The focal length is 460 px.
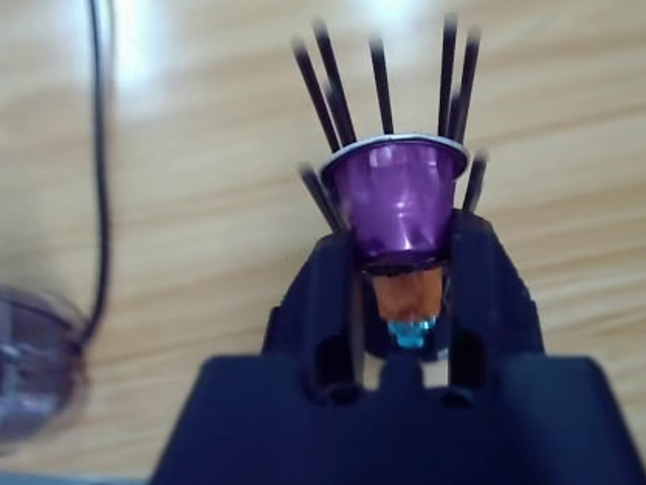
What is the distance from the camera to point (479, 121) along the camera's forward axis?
324 millimetres

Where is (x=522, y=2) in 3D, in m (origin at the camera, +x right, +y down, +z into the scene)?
(0.155, -0.188, 0.343)

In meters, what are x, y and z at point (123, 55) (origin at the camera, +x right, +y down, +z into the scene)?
(-0.154, -0.146, 0.393)

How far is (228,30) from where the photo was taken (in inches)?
15.09

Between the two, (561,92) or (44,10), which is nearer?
(561,92)

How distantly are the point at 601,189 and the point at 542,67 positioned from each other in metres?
0.104

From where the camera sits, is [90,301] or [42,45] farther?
[42,45]

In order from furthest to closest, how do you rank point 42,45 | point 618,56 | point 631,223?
point 42,45
point 618,56
point 631,223

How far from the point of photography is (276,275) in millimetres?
320

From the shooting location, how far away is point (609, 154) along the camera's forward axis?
29.8 cm

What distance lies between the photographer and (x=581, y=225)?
0.949 feet

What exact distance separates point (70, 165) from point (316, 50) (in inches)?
7.90

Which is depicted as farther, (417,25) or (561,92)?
(417,25)

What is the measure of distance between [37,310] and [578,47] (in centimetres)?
40.4

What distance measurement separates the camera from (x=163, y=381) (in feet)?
1.029

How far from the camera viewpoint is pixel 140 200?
0.354 metres

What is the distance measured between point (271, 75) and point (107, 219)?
15.8 centimetres

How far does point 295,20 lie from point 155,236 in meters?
0.197

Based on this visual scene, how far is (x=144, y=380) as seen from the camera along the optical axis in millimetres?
316

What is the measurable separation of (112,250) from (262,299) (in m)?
0.113

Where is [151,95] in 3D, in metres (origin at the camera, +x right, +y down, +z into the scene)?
(-0.128, -0.111, 0.378)

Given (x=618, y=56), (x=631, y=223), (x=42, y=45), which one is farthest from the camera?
(x=42, y=45)

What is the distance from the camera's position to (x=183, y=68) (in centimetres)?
38.0
